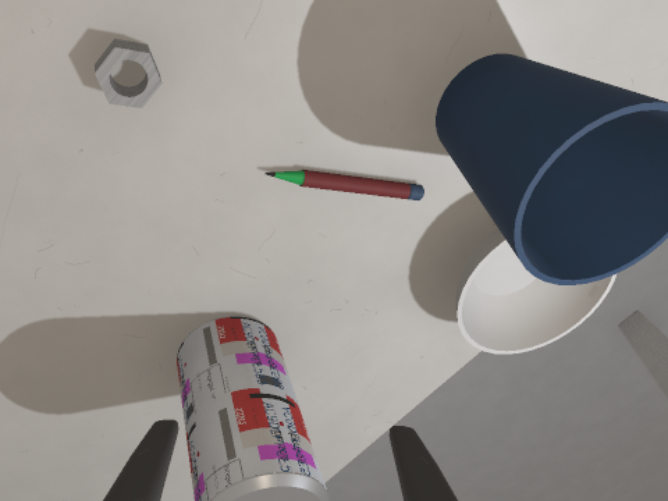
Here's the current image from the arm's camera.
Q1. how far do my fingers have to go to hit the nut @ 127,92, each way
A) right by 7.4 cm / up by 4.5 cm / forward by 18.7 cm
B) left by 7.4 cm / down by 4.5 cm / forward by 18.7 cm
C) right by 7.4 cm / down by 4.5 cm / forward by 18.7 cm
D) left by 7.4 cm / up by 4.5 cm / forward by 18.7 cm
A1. D

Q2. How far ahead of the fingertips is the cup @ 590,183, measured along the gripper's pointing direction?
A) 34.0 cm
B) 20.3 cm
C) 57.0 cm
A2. B

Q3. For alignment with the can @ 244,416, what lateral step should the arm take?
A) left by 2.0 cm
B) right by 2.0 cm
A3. A

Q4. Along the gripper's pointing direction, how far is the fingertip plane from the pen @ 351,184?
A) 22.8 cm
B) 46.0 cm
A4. A

